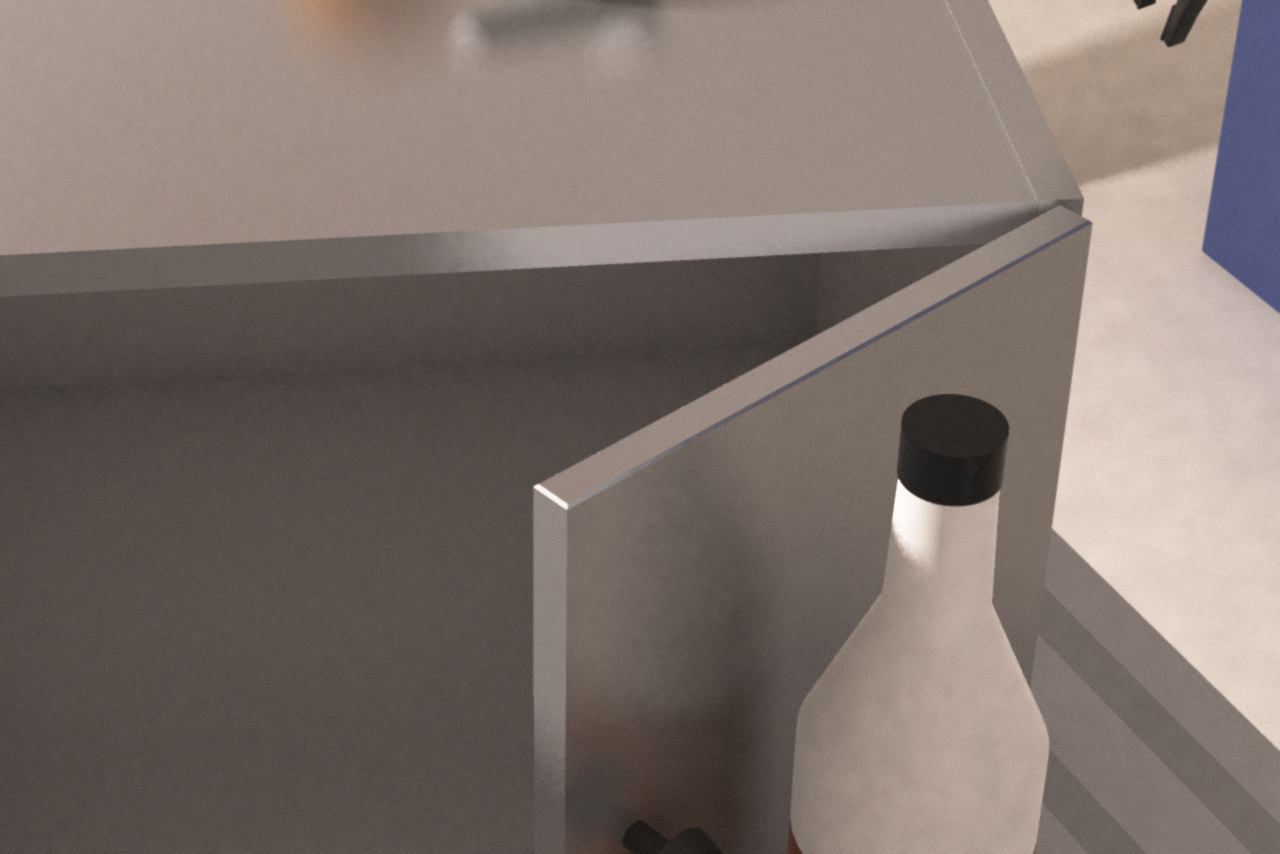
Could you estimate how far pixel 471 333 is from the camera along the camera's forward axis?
1.306m

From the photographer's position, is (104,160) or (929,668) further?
(104,160)

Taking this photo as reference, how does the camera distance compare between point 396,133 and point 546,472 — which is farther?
point 546,472

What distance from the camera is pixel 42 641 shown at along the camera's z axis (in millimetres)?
1151

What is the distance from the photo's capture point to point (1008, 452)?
0.943 meters

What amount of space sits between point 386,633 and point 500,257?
11.48 inches

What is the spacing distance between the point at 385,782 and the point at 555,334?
0.956 feet

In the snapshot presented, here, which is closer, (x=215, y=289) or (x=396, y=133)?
(x=396, y=133)

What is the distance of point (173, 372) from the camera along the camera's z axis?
51.08 inches

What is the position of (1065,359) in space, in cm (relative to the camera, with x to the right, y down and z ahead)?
(14.0, -2.2, 94.2)

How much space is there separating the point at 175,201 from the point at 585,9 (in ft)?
0.610

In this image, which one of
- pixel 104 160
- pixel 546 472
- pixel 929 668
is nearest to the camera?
pixel 929 668

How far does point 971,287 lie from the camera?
882 millimetres

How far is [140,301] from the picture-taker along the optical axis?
4.176ft

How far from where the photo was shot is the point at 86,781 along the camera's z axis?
1.086 meters

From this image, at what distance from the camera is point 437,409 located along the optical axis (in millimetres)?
1285

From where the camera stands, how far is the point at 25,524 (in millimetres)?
1211

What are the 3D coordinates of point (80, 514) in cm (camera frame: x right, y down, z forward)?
(-23.8, 3.7, 121.8)

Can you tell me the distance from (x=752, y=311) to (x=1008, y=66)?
342mm

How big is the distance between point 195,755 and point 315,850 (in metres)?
0.071

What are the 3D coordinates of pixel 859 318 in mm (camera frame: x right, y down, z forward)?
(66, -33, 866)

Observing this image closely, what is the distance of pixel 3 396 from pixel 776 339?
0.353m

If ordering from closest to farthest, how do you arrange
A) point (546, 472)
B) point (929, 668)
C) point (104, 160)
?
point (929, 668)
point (104, 160)
point (546, 472)
